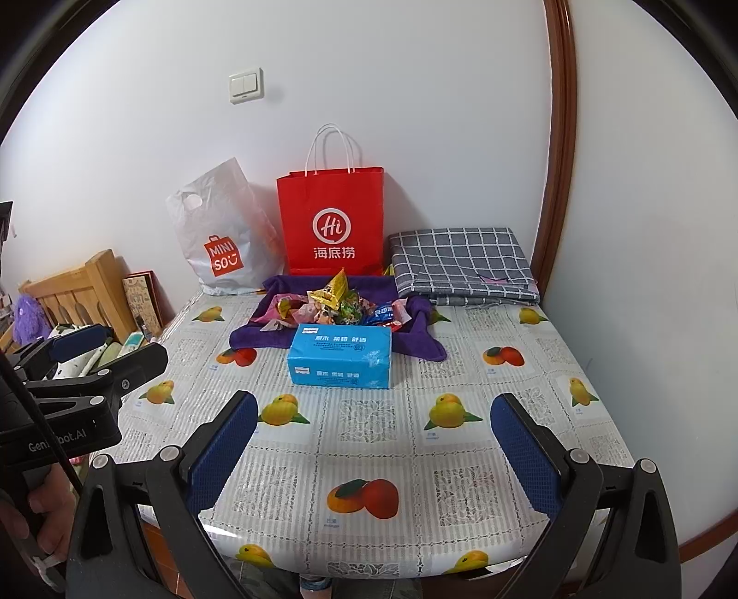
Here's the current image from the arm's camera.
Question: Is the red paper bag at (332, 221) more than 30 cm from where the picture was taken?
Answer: Yes.

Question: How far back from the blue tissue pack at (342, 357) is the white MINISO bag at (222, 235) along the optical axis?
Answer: 15.7 cm.

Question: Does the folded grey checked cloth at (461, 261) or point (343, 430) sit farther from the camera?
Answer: The folded grey checked cloth at (461, 261).

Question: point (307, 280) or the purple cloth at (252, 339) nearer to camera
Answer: The purple cloth at (252, 339).

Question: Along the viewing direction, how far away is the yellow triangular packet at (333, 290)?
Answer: 53.6 cm.

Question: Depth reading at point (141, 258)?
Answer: 73.5 cm.

